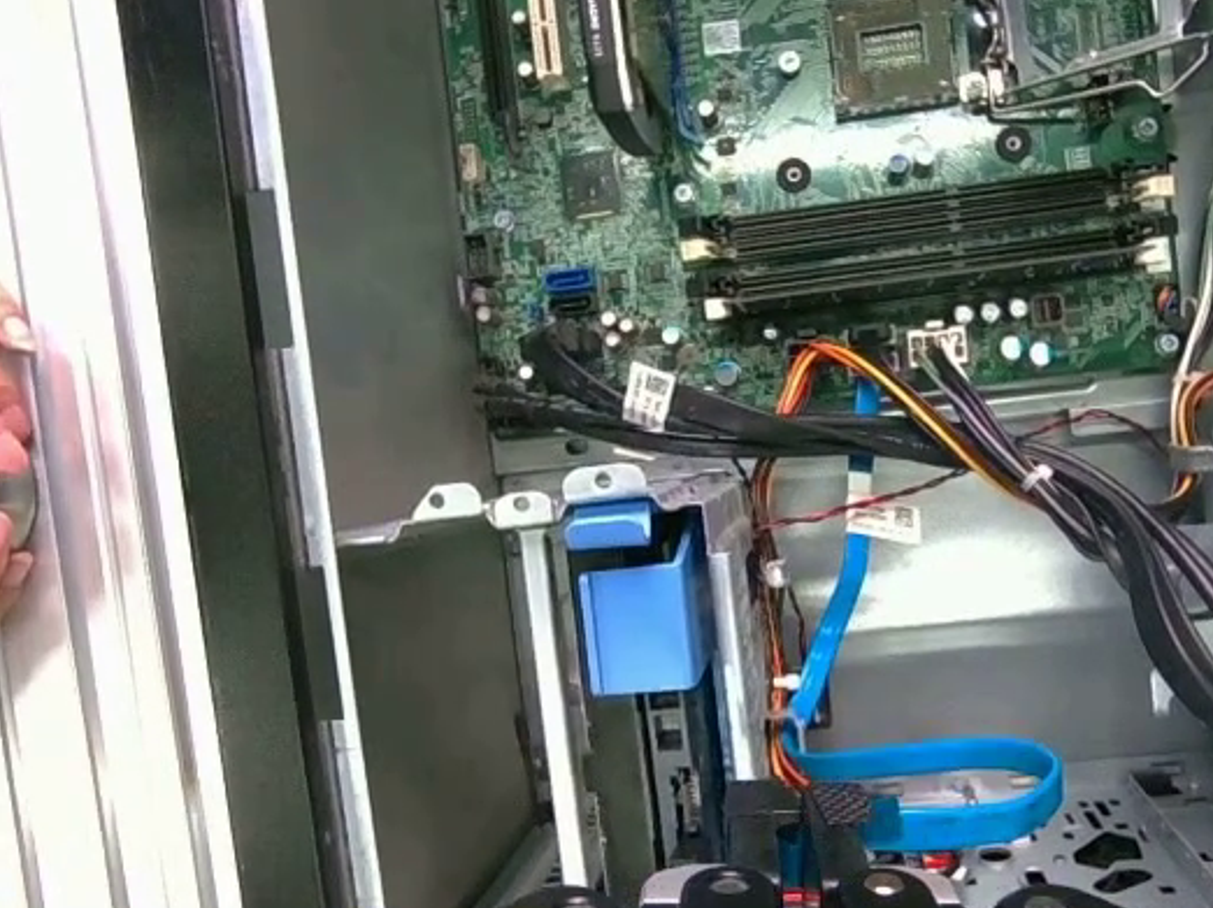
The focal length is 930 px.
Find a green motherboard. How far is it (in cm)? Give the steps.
Pixel: (826, 191)
Edge pixels: (458, 153), (1170, 153)
Size in pixels = 1170 − 458 = 712 px
Real size ≈ 24.6 cm
Distance = focal length × real size ÷ size in pixels = 930 × 24.6 ÷ 712 = 32.1 cm
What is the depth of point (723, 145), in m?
0.32
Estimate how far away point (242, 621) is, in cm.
18.2
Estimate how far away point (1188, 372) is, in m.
0.30
